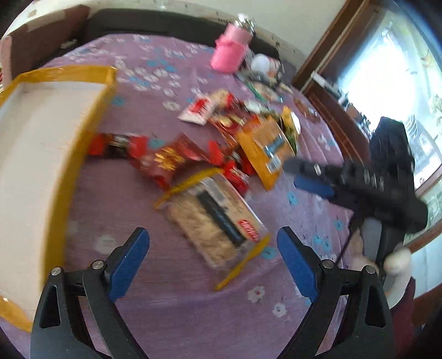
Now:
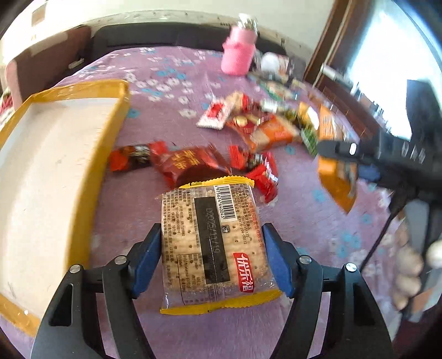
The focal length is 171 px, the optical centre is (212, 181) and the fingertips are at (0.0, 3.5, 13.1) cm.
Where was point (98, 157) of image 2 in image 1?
[80, 143]
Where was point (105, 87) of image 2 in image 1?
[93, 72]
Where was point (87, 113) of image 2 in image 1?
[73, 97]
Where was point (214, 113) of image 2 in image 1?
[197, 108]
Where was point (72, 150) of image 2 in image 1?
[55, 133]
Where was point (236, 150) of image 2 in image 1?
[215, 147]
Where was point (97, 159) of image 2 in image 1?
[79, 145]
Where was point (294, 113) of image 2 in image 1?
[277, 116]
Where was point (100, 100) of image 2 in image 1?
[87, 85]
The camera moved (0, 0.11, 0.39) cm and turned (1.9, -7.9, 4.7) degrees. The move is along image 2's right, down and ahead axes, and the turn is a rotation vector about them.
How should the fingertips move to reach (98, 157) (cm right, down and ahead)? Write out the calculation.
Same point in image 1: (80, 143)
Lens distortion: too large to triangulate
Estimated depth ≈ 12.6 cm
Right of the camera ≈ -10.1 cm
Down from the camera ≈ -2.1 cm
From the fingertips = (right, down, depth) - fingertips = (-10.1, -2.1, 12.6) - (0.0, 3.5, 13.1) = (-10.1, -5.6, -0.5) cm
Would the fingertips close on that exact spot? no
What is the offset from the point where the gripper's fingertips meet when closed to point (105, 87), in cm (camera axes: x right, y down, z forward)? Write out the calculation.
Same point in image 1: (93, 72)
Lens distortion: too large to triangulate
Estimated depth ≈ 19.8 cm
Right of the camera ≈ -16.9 cm
Down from the camera ≈ -14.7 cm
From the fingertips = (right, down, depth) - fingertips = (-16.9, -14.7, 19.8) - (0.0, 3.5, 13.1) = (-16.9, -18.2, 6.7) cm
Would the fingertips close on that exact spot? no
